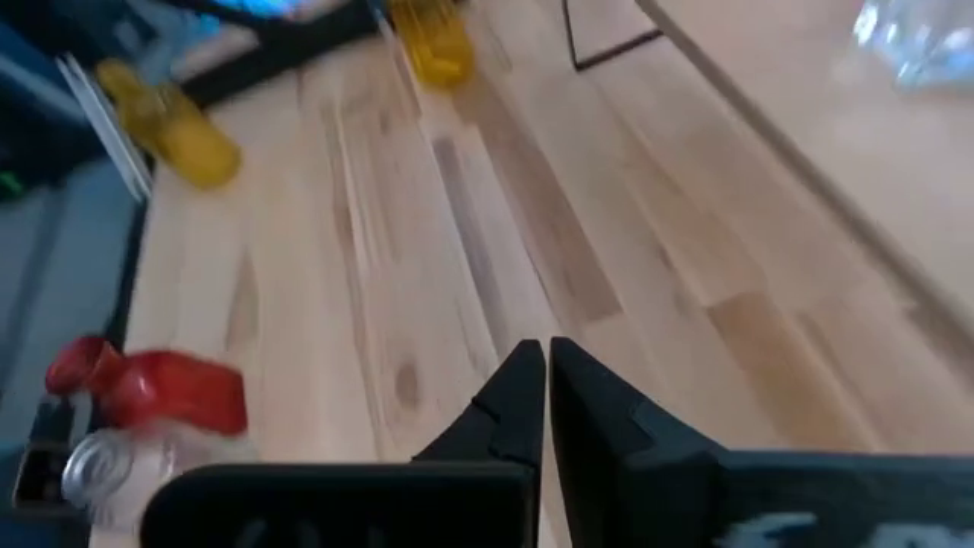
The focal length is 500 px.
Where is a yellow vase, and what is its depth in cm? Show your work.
Pixel: (163, 122)
Edges: (141, 145), (188, 97)
Apparent span = √((188 - 141)² + (145 - 97)²) = 67 px
Physical span ≈ 6.2 cm
Depth = focal length × physical span / apparent span = 500 × 6.2 / 67 = 46.3 cm
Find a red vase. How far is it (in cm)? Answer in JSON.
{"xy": [149, 385], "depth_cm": 30.2}
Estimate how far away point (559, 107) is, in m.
0.43
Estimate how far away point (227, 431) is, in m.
0.34
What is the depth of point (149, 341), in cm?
42.6
